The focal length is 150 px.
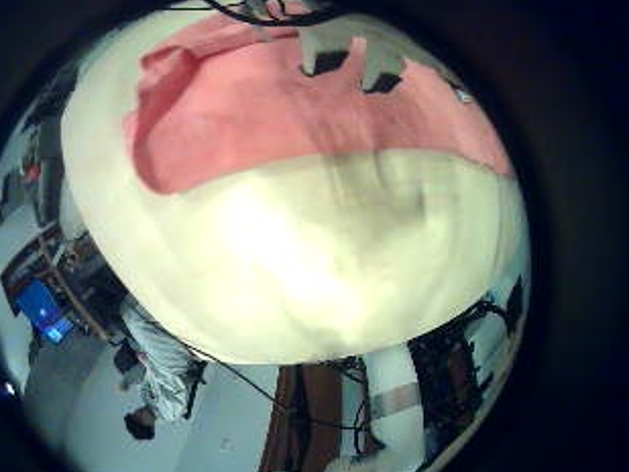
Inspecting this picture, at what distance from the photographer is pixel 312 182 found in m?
0.12

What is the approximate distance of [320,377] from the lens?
107.0cm

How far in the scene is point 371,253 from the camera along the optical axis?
14.7 cm

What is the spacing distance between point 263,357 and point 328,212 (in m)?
0.27

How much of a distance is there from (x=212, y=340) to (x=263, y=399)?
4.792ft

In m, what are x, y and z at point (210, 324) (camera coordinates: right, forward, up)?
(-0.152, 0.169, -0.137)

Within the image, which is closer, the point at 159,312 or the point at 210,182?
the point at 210,182

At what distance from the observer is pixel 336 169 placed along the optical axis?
116 millimetres

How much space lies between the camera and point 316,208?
125 mm

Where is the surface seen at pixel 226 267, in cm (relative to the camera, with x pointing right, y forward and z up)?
(-8.7, 13.4, -3.1)

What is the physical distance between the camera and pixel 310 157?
0.362 feet

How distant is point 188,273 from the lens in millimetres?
131

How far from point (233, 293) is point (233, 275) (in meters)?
0.03

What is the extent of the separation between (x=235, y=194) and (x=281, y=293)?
0.11 meters

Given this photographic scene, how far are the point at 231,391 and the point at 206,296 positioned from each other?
174.3 cm

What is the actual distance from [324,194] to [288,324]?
161 mm

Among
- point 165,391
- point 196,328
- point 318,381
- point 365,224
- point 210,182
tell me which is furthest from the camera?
point 318,381

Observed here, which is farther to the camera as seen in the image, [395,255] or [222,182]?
[395,255]

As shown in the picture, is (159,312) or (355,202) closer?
(355,202)

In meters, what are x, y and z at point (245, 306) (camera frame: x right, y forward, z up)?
(-0.080, 0.157, -0.085)

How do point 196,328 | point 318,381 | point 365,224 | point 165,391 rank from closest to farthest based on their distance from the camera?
point 365,224 → point 196,328 → point 165,391 → point 318,381

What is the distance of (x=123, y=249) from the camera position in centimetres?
10.0

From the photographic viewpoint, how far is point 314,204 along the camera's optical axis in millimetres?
124
